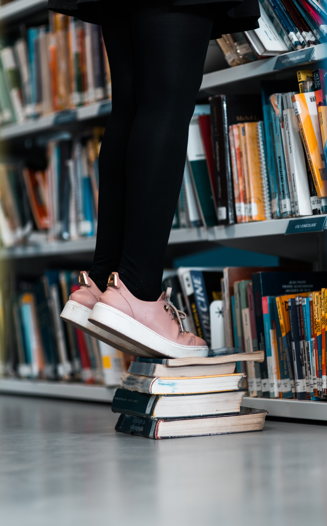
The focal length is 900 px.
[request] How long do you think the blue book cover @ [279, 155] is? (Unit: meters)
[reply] Around 0.29 m long.
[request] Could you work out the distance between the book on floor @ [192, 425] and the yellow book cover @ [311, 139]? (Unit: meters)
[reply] It comes to 0.69 m.
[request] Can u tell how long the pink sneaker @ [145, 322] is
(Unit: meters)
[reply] Approximately 0.24 m.
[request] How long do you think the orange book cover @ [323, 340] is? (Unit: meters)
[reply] 0.23 m.
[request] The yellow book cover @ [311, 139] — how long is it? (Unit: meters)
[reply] Roughly 0.24 m at its longest.
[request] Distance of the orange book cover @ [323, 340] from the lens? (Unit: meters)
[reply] Estimated at 1.96 m.
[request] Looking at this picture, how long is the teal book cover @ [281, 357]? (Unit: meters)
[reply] Somewhere around 0.23 m.
